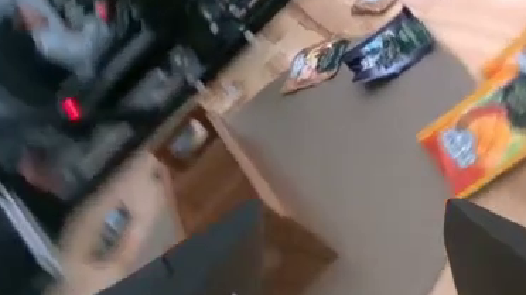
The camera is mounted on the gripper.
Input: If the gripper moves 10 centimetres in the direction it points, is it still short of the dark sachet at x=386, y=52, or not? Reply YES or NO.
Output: YES
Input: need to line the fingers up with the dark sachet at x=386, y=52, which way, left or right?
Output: right
